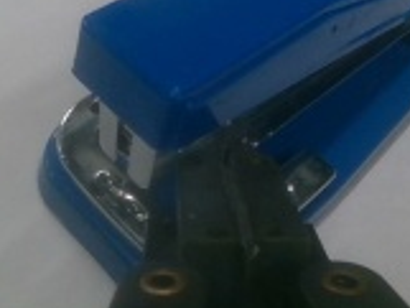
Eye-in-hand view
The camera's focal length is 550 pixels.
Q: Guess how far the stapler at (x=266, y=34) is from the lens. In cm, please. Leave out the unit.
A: 9.3
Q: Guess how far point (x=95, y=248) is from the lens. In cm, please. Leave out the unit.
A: 12.0
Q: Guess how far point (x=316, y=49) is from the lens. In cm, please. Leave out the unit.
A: 9.2
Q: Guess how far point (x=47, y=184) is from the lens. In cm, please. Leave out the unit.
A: 12.6
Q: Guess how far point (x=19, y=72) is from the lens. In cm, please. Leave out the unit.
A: 15.2
